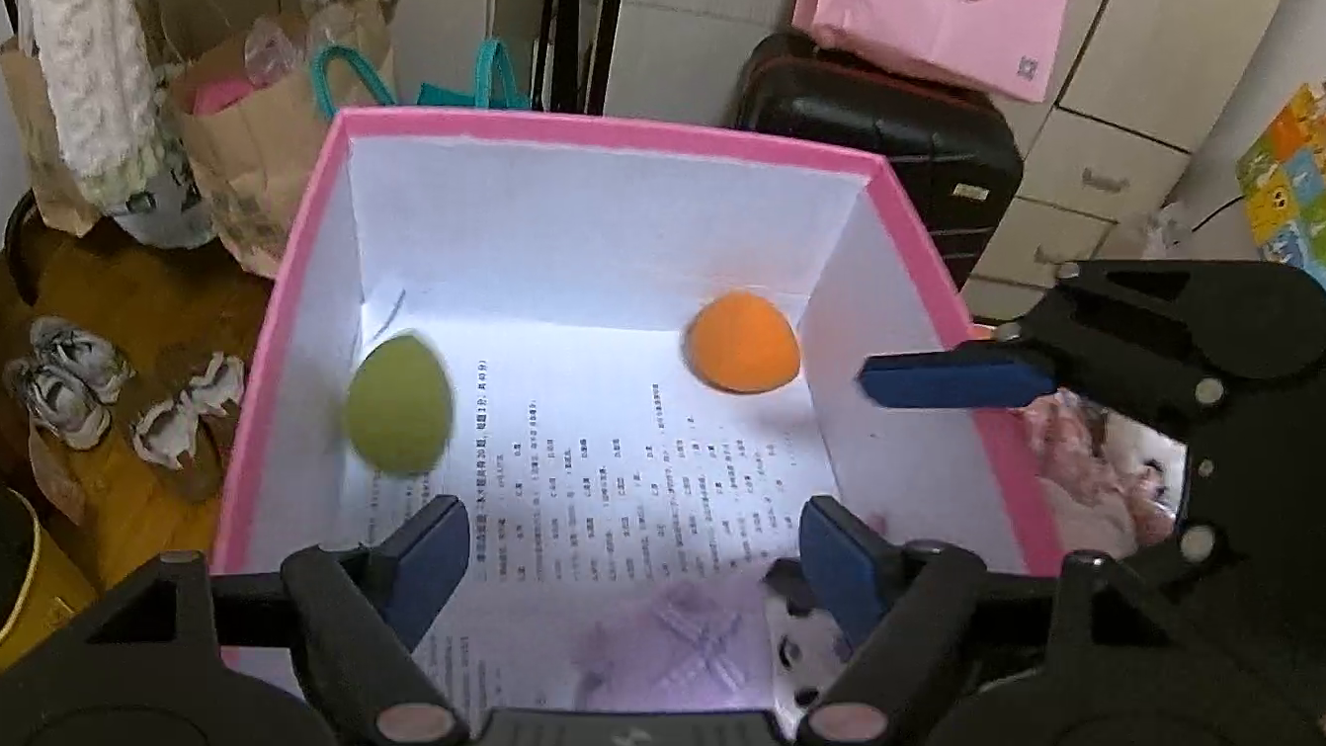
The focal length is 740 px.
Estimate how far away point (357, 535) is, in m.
0.245
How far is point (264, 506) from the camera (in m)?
0.156
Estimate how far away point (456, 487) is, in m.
0.267
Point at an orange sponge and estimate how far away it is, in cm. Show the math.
Position in the image: (742, 345)
Endpoints: (695, 372), (788, 321)
Span in pixels = sqrt((788 - 695)**2 + (372 - 321)**2) = 106 px
True span ~ 4.5 cm
Depth = focal length * true span / span in pixels = 740 * 4.5 / 106 = 31.4 cm
